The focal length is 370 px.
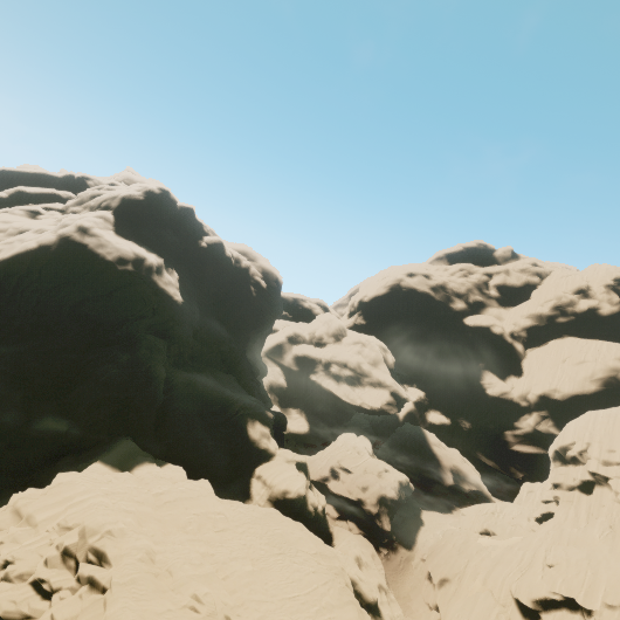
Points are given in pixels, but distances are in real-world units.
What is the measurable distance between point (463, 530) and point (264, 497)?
108 ft

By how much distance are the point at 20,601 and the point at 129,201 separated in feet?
141

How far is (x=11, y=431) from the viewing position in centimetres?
2960

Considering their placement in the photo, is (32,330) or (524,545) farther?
(524,545)

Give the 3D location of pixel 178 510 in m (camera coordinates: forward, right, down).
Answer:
(27.33, -9.47, 14.52)

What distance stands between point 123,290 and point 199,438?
57.8 feet

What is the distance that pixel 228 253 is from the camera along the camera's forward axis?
6288 centimetres

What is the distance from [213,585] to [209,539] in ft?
17.4

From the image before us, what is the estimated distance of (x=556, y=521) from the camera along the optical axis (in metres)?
48.8

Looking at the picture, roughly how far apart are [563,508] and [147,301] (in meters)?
61.2

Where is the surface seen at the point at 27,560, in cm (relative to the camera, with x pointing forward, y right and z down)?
(1911, -1404, 1251)

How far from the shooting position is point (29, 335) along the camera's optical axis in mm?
36152

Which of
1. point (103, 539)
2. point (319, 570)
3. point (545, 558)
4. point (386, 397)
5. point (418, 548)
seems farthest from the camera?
point (386, 397)

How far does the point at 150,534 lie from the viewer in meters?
23.3

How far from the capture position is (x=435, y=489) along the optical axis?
70.6 meters

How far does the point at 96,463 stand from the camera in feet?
90.1

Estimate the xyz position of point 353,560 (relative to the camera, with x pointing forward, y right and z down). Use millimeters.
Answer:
(37833, 4513, 25602)

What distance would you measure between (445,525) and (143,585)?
177ft

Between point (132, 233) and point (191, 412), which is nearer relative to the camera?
point (191, 412)

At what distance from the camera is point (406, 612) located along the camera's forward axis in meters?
41.1

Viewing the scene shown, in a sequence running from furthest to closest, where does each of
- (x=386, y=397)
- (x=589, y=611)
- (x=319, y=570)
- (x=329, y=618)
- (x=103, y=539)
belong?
(x=386, y=397) → (x=589, y=611) → (x=319, y=570) → (x=329, y=618) → (x=103, y=539)

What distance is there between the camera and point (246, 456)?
43.8 meters

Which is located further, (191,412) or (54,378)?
(191,412)
